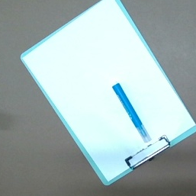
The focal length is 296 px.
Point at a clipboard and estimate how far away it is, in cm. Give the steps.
Pixel: (72, 50)
Edges: (66, 23), (152, 158)
Apparent size = sqrt((152 - 66)**2 + (158 - 23)**2) = 160 px
Actual size ~ 30.8 cm
Depth = focal length * actual size / apparent size = 296 * 30.8 / 160 = 57.0 cm
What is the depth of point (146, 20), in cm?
56.1
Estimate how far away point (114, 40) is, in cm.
56.5
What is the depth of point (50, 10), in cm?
56.2
